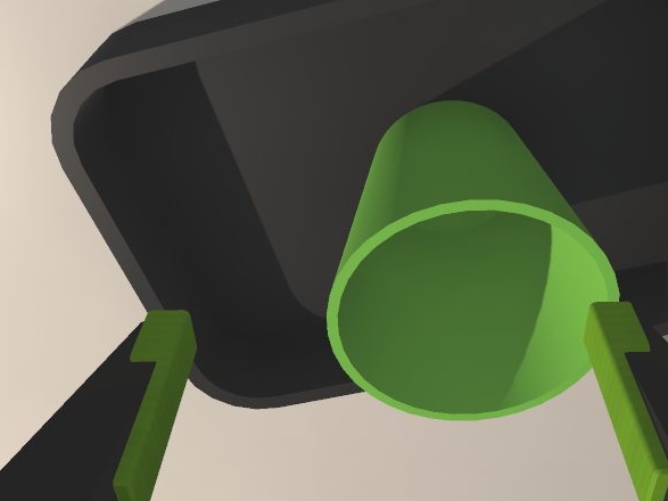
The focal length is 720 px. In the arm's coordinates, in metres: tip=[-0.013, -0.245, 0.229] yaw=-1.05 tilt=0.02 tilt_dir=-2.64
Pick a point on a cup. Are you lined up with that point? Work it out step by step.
Cup: pixel (463, 274)
Spot straight below the gripper: (385, 38)
Gap right in the picture ≈ 0.026 m
Gap up in the picture ≈ -0.077 m
Picture right, in the arm's axes = (cos(yaw), sin(yaw)) = (cos(-1.05), sin(-1.05)) = (0.498, -0.867)
Picture up, in the arm's axes = (-sin(yaw), cos(yaw)) = (0.867, 0.498)
Move = gap right × picture right + gap up × picture up = 0.026 × (0.498, -0.867) + (-0.077) × (0.867, 0.498) = (-0.054, -0.061) m
Target = tip + move = (-0.013, -0.245) + (-0.054, -0.061) = (-0.067, -0.306) m
Length of the move = √((-0.054)² + (-0.061)²) = 0.081 m
Lined up (within 0.02 m)? 0.081 ≥ 0.02, so no
